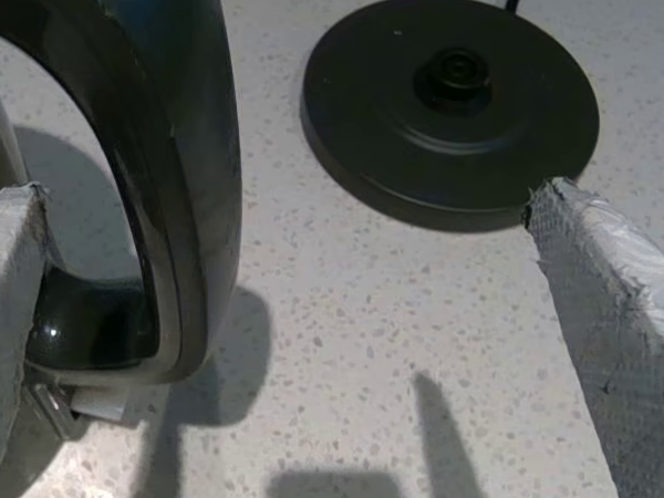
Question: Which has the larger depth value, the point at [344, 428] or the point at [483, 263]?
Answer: The point at [483, 263]

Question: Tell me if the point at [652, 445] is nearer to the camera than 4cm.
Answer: No

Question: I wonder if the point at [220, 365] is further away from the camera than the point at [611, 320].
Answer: Yes

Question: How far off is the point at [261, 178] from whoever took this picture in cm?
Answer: Approximately 33.2cm

